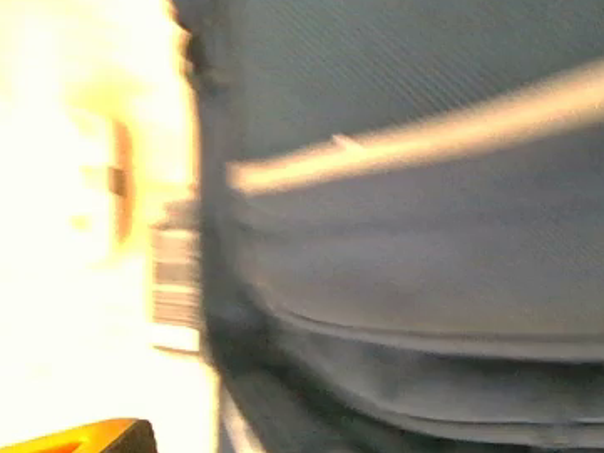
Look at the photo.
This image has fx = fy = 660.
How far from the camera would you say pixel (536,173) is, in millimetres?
Roughly 151 millimetres.

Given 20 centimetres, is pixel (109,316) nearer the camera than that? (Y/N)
N

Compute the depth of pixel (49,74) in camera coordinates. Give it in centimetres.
Close to 49.1 centimetres.

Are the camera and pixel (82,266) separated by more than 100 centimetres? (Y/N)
N

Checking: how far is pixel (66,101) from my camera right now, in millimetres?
Its depth is about 470 millimetres.

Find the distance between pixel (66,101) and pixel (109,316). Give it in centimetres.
It comes to 15.8 centimetres.

